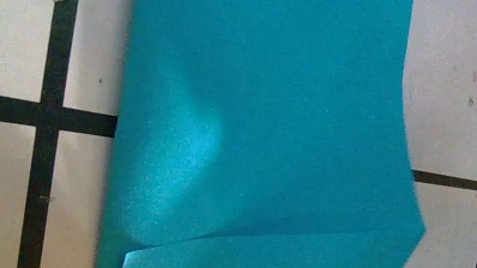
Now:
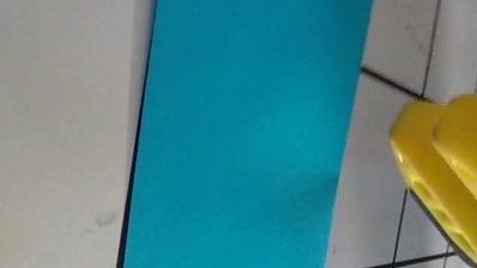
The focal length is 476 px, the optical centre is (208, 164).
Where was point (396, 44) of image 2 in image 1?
[454, 128]
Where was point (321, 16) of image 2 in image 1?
[340, 117]
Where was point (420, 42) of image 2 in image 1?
out of view
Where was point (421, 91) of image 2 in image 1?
out of view
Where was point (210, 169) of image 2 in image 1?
out of view
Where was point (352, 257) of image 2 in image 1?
out of view
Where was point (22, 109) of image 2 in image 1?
out of view
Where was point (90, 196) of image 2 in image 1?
out of view
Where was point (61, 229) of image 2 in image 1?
out of view
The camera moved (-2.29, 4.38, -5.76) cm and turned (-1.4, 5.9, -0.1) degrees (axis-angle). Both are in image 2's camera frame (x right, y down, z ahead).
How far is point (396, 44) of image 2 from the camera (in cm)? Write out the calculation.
Same point in image 1: (454, 128)
Lens distortion: small
With the camera's turn undone = (454, 128) rotated by (1.4, -5.9, 0.1) degrees = (395, 119)
Shift in y = 119 - 44 = 75 px
Pixels from centre = 119 - 164 = -45 px
Depth = (focal length * move down - pixels from centre * move ahead) / shift = (476 * 4.38 - (-45) * (-5.76)) / 75 = (2084.88 - 259.2) / 75 = 1825.68 / 75 = 24.3 cm
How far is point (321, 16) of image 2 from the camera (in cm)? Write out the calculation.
Same point in image 1: (340, 117)
Lens distortion: small
With the camera's turn undone = (340, 117) rotated by (1.4, -5.9, 0.1) degrees = (289, 107)
Shift in y = 107 - 16 = 91 px
Pixels from centre = 107 - 164 = -57 px
Depth = (focal length * move down - pixels from centre * move ahead) / shift = (476 * 4.38 - (-57) * (-5.76)) / 91 = (2084.88 - 328.32) / 91 = 1756.56 / 91 = 19.3 cm
